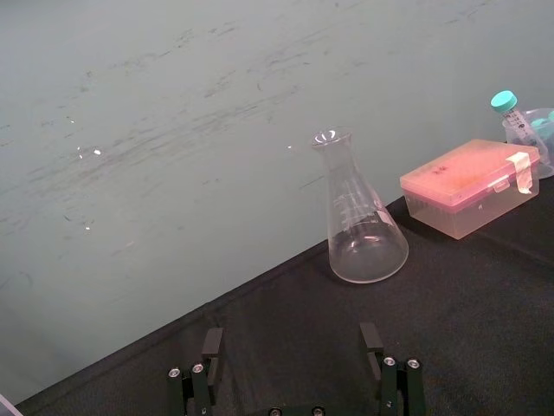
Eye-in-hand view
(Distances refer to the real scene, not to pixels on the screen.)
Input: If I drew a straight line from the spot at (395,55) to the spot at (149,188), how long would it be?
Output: 497 millimetres
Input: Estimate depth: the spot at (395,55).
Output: 625 millimetres
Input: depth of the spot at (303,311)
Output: 334 millimetres
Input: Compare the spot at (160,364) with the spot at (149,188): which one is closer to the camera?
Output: the spot at (160,364)
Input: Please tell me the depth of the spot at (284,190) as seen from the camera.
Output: 643 millimetres
